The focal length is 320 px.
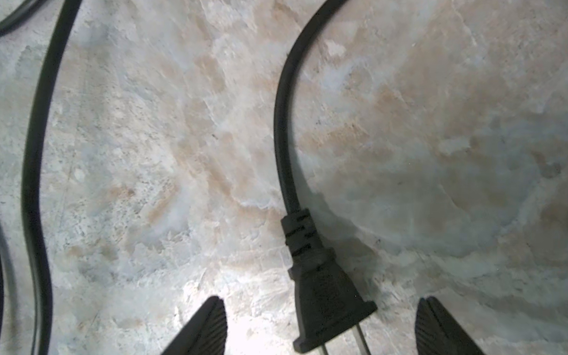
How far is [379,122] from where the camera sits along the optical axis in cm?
11.2

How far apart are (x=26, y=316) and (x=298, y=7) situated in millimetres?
176

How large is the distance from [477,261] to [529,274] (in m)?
0.017

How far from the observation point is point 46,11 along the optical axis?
14.9 cm

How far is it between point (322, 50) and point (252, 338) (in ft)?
0.354

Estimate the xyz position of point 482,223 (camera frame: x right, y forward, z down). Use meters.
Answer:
(0.069, 0.106, 0.014)

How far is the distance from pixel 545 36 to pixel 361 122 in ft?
0.218

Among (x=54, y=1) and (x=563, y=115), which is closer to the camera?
(x=563, y=115)

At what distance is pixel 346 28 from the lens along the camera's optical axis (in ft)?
0.368

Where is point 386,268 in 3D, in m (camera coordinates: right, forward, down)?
(0.038, 0.117, 0.030)

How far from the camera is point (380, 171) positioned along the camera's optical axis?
11.4cm

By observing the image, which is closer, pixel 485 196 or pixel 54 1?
pixel 485 196

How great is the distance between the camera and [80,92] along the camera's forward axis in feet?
0.484

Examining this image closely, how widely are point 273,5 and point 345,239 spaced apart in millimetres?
88

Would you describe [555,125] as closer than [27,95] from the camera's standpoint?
Yes

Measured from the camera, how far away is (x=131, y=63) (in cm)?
13.9

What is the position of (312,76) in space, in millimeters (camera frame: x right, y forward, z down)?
(12, 117, -36)

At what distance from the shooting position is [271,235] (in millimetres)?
128

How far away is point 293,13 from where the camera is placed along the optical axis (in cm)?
11.7

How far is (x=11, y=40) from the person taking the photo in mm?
156

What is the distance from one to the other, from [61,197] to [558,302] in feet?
0.653
